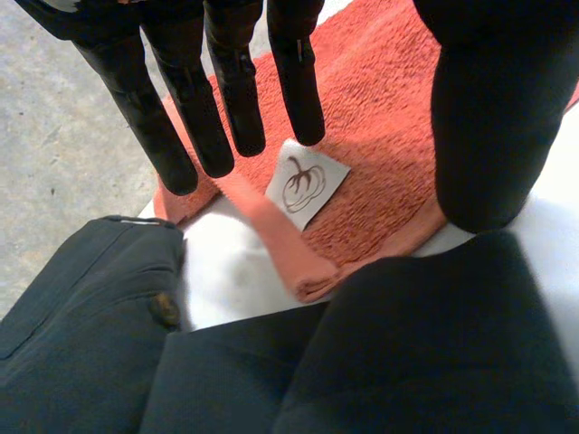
Distance of the button at (165, 308) from the lens? -> ~154 mm
For this image, determine the depth of the point at (56, 116). -> ~450 mm
the camera and the point at (275, 406) more than 62 mm apart? -> Yes
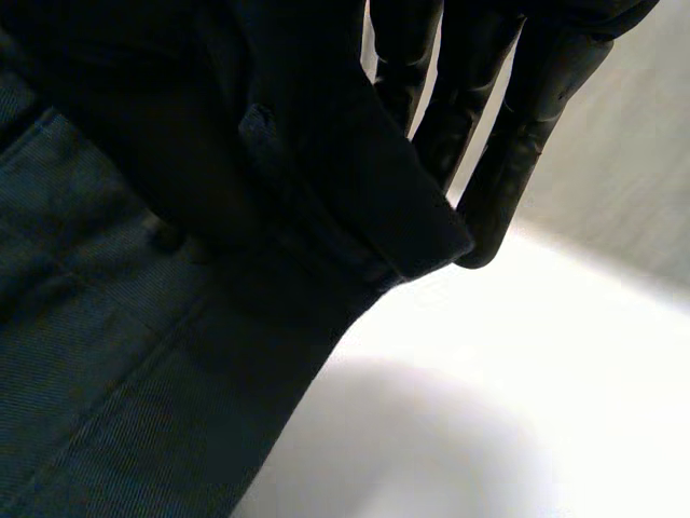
Distance of the table at (519, 410) from the lens? -> ~221 mm
For this image, determine the depth of the point at (542, 165). -> ~569 mm
the camera and the point at (529, 397) more than 160 mm apart? -> Yes
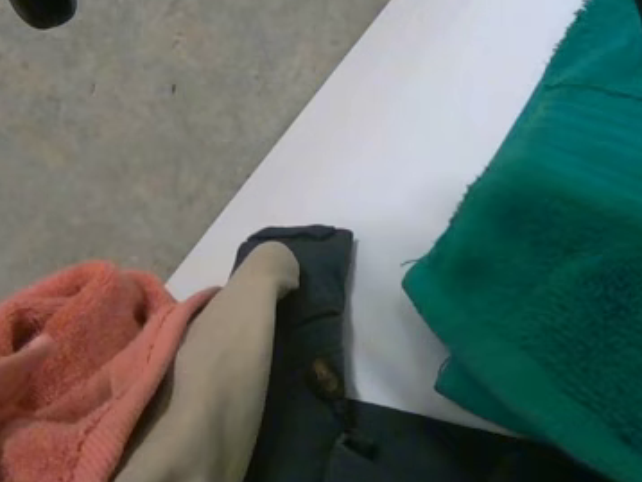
Distance of the dark garment at (332, 457) from the lens? -> ~225 mm
For this image, determine the depth of the point at (183, 276). -> ~596 mm
the camera and the point at (72, 172) more than 300 mm apart? -> Yes
